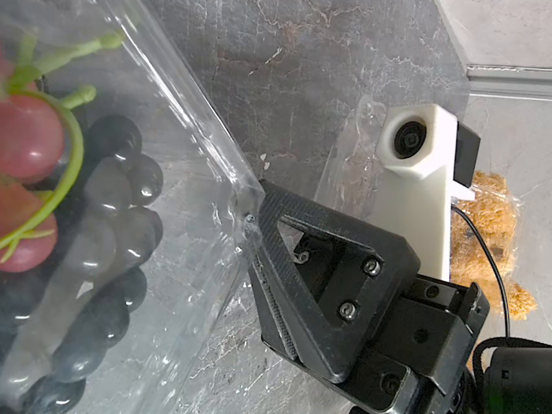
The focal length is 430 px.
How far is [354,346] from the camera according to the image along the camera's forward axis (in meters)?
0.170

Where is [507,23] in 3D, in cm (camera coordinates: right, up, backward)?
(27.4, 20.5, -53.9)

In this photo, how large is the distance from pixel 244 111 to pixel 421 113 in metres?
0.093

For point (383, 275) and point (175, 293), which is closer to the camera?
point (383, 275)

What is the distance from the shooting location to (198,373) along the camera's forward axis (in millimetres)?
260

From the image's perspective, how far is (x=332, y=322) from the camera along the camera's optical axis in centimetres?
17.3

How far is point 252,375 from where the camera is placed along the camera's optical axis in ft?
1.024

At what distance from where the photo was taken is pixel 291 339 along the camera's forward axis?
177 mm

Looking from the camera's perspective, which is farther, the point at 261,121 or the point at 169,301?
the point at 261,121

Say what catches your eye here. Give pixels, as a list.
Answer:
- clear box (190, 216)

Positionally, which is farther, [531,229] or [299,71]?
[531,229]

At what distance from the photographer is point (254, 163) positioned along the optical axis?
263 mm

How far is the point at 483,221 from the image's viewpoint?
1.554ft

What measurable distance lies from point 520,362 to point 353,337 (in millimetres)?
90

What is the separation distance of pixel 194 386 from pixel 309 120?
0.591 feet

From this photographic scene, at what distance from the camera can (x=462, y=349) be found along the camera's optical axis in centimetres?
17.2

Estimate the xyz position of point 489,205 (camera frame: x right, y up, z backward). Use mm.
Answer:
(225, 2, -478)

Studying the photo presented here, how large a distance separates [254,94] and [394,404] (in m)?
0.166
